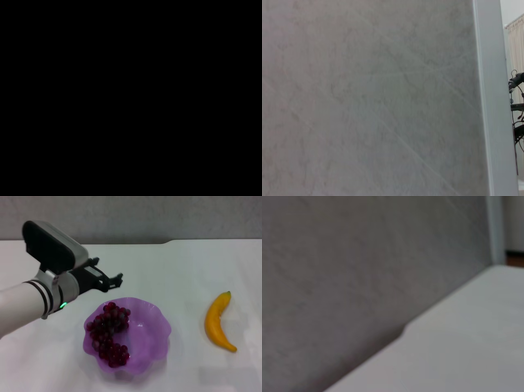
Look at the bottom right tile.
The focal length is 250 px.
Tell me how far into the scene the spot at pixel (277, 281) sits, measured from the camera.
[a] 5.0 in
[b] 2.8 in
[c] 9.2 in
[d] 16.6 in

d

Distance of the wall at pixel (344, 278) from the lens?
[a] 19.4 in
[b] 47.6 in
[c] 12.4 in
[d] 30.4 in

a

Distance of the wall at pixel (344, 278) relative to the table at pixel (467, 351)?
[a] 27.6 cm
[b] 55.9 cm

a

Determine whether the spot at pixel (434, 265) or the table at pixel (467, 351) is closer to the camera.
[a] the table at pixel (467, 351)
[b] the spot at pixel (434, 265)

a

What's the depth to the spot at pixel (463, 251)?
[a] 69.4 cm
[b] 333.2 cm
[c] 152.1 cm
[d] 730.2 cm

a

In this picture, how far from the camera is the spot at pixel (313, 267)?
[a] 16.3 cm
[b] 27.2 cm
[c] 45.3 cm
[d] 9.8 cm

c

